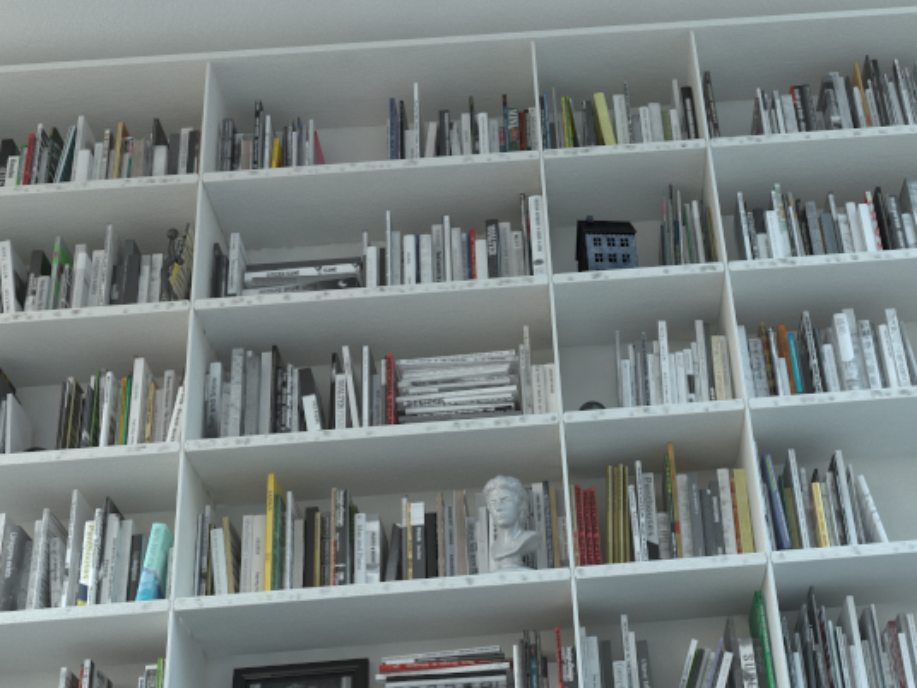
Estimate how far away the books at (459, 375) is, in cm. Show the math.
Edges: (400, 377), (508, 372)
Actual size ≈ 26.2 cm
Size in pixels = √((508 - 400)² + (377 - 372)²) = 108 px
Focal length ≈ 1520 px
Distance from the camera = focal length · actual size / size in pixels = 1520 · 26.2 / 108 = 368.7 cm
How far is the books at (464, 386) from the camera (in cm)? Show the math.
Edges: (398, 387), (517, 386)
Actual size ≈ 28.8 cm
Size in pixels = √((517 - 398)² + (387 - 386)²) = 119 px
Distance from the camera = focal length · actual size / size in pixels = 1520 · 28.8 / 119 = 367.9 cm
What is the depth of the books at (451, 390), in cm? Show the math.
Edges: (400, 391), (516, 390)
Actual size ≈ 27.8 cm
Size in pixels = √((516 - 400)² + (391 - 390)²) = 116 px
Distance from the camera = focal length · actual size / size in pixels = 1520 · 27.8 / 116 = 364.3 cm
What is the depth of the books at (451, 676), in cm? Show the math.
Edges: (380, 677), (507, 673)
Actual size ≈ 27.6 cm
Size in pixels = √((507 - 380)² + (677 - 673)²) = 127 px
Distance from the camera = focal length · actual size / size in pixels = 1520 · 27.6 / 127 = 330.3 cm
